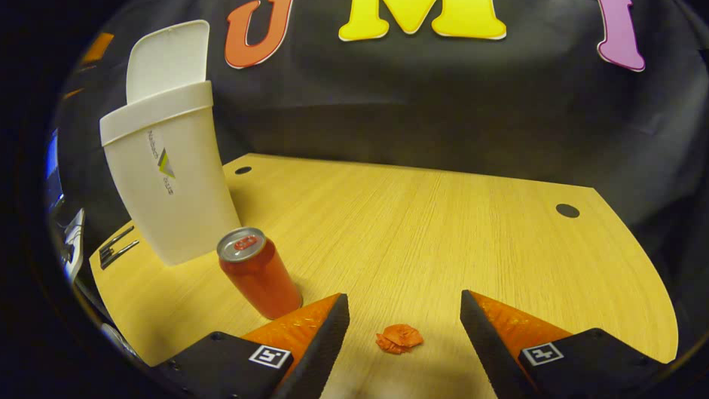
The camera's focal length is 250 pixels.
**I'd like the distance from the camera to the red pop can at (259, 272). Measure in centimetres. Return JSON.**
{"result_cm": 20.0}

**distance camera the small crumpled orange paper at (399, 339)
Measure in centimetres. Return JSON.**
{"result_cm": 20.3}

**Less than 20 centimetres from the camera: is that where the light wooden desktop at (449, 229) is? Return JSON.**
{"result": false}

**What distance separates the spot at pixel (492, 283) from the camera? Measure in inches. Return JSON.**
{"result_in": 10.0}

